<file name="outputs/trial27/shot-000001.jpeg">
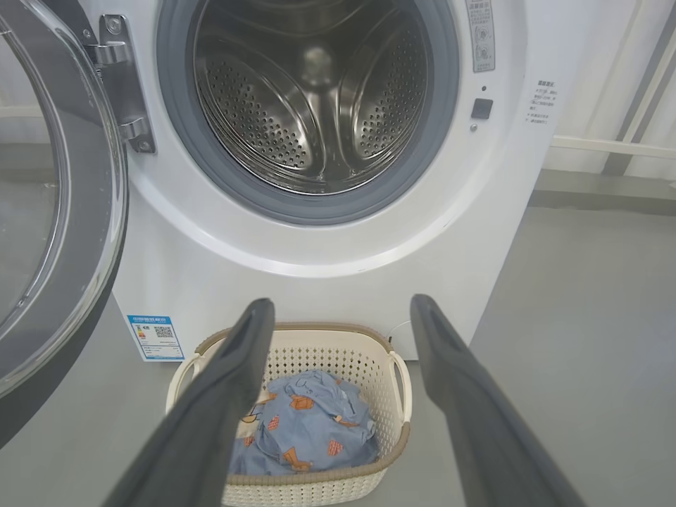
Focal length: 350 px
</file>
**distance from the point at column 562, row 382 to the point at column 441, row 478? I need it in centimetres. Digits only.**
31.0

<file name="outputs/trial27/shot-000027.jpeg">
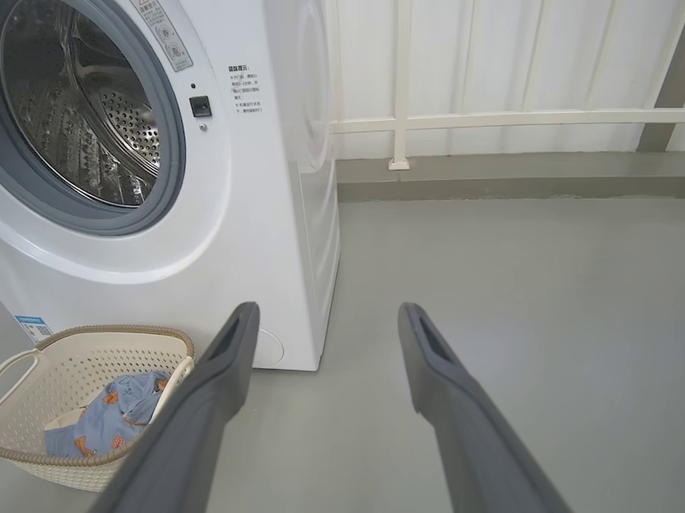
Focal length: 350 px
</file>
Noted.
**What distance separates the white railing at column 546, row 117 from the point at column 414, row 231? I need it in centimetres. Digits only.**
54.4

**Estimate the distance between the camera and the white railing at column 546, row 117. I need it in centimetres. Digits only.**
109.3

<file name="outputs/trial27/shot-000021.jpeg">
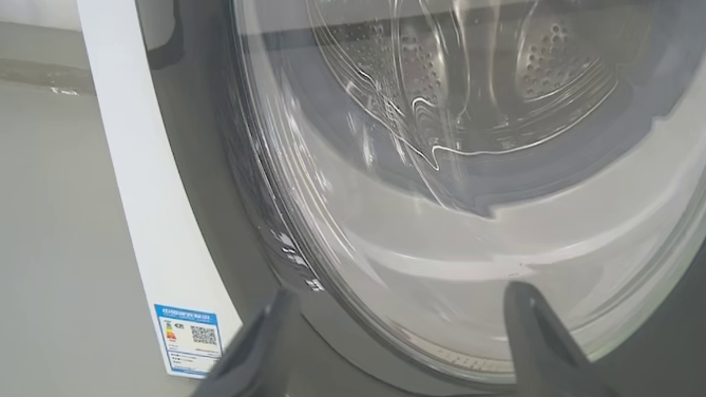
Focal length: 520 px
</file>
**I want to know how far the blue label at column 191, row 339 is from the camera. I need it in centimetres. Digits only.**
56.2

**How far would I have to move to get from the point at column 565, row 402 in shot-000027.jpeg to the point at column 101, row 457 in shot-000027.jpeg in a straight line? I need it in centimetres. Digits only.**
62.8

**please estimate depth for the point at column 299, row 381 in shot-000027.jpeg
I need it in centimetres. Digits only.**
60.5

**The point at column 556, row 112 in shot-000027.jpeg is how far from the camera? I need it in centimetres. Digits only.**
108.5

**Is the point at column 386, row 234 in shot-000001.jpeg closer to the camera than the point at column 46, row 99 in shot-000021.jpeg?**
Yes

